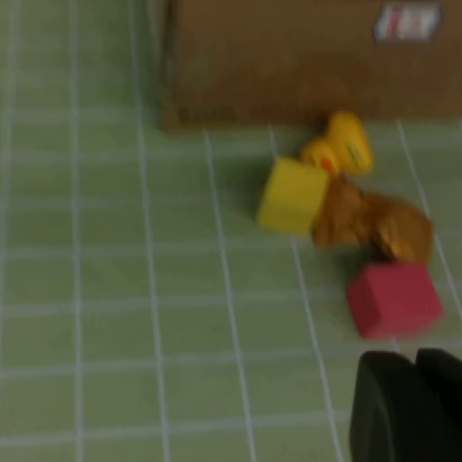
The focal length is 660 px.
(1) What's nearer the camera in this picture, the red snack block or the rubber duck @ (341, 150)? Answer in a sentence.
Solution: Of the red snack block and the rubber duck @ (341, 150), nearest the camera position is the red snack block.
(2) I need the width of the yellow cube. Answer in a sentence.
Solution: The yellow cube is roughly 1.5 inches across.
(3) How wide is the rubber duck @ (341, 150), for grasping purposes? Answer in a sentence.
Solution: The rubber duck @ (341, 150) is roughly 1.6 inches across.
(4) What depth does the camera see the yellow cube at? Answer in a sentence.
Solution: Relative to the camera, the yellow cube sits at a depth of 17.0 inches.
(5) Is the red snack block's width bigger than 4 inches? Answer yes or no.
Solution: No.
